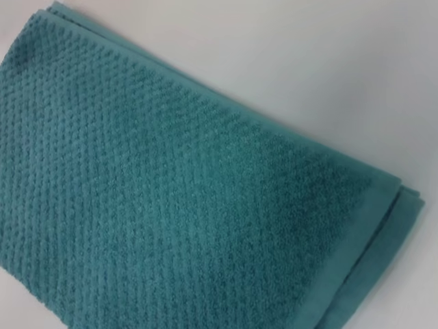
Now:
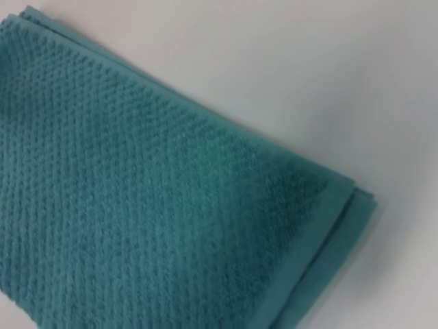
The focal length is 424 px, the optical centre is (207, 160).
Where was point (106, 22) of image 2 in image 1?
[130, 15]
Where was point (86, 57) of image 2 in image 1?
[112, 51]
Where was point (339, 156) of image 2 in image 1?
[383, 151]
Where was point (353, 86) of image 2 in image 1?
[396, 76]
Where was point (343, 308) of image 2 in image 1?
[390, 310]
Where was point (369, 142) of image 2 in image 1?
[414, 136]
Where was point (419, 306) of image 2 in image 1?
out of view
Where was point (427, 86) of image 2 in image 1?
out of view
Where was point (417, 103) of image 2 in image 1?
out of view
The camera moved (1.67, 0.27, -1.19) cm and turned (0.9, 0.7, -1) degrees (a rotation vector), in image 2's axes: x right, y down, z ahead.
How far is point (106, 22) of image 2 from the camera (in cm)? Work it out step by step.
In image 1: (130, 15)
Lens distortion: small
Without the rotation = (130, 15) rotated by (-0.9, -0.7, 1) degrees = (128, 21)
Shift in x = 128 - 106 = 22 px
Pixels from centre = 128 - 207 = -79 px
Depth = (focal length · move right - pixels from centre · move ahead) / shift = (424 · 1.67 - (-79) · (-1.19)) / 22 = (708.08 - 94.01) / 22 = 614.07 / 22 = 27.9 cm
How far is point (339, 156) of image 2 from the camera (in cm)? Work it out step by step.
In image 1: (383, 151)
Lens distortion: small
Without the rotation = (383, 151) rotated by (-0.9, -0.7, 1) degrees = (377, 161)
Shift in x = 377 - 339 = 38 px
Pixels from centre = 377 - 207 = 170 px
Depth = (focal length · move right - pixels from centre · move ahead) / shift = (424 · 1.67 - 170 · (-1.19)) / 38 = (708.08 - (-202.3)) / 38 = 910.38 / 38 = 24.0 cm
